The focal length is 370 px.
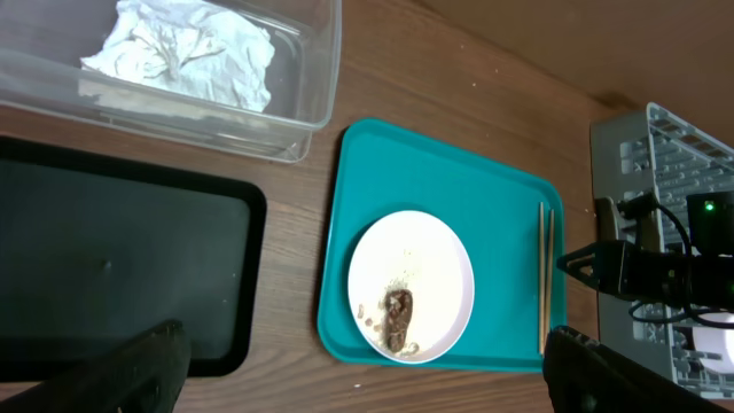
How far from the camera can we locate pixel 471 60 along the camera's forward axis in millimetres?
622

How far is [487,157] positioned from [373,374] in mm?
367

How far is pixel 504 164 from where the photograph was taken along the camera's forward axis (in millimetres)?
609

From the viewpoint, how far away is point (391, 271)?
467 mm

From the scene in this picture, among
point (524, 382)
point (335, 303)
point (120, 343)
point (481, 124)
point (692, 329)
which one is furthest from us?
point (692, 329)

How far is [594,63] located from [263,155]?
0.62 metres

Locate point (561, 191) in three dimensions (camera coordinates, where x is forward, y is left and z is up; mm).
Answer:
(662, -344, 29)

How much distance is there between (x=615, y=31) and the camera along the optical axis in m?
0.60

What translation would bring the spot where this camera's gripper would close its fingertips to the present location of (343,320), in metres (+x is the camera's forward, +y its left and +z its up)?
(0.338, 0.028, -0.098)

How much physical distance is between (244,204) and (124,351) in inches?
13.66

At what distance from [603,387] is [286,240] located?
1.240ft

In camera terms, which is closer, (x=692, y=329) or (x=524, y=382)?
(x=524, y=382)

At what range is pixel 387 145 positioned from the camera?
1.665 ft

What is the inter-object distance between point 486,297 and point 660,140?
0.50m

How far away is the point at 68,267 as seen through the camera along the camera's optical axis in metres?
0.33

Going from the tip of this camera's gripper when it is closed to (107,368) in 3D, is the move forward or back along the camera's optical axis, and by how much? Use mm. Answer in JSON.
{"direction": "back", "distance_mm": 28}

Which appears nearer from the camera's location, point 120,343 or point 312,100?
point 120,343

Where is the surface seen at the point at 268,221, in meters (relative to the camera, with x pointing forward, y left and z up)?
(0.419, 0.112, -0.016)

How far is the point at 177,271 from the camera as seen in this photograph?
1.205ft

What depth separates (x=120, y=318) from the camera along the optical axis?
34.0 centimetres

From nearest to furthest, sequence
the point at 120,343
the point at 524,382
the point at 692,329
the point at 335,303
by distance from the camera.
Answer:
the point at 120,343, the point at 335,303, the point at 524,382, the point at 692,329

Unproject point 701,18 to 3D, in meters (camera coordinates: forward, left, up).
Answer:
(0.556, -0.501, 0.284)

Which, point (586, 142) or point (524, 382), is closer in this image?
point (524, 382)

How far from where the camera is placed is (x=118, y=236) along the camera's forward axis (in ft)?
1.15

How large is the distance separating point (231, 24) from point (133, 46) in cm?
9.5

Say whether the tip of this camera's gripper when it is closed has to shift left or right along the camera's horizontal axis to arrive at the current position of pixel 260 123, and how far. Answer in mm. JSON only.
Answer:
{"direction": "left", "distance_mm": 102}

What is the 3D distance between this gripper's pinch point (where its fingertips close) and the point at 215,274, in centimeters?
32.9
